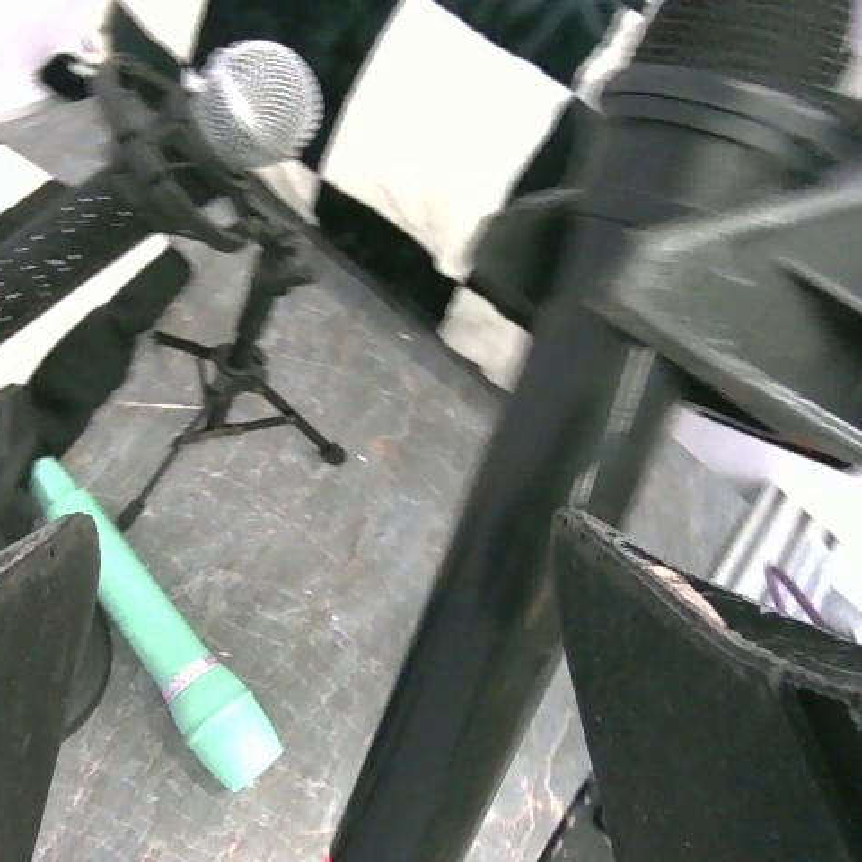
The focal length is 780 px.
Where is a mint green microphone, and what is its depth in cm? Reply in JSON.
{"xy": [216, 710], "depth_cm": 42.2}
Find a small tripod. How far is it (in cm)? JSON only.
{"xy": [237, 360], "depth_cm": 48.7}
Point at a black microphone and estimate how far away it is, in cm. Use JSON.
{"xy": [232, 124], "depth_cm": 32.1}
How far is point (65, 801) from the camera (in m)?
0.41
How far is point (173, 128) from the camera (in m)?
0.32
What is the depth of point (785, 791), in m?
0.07
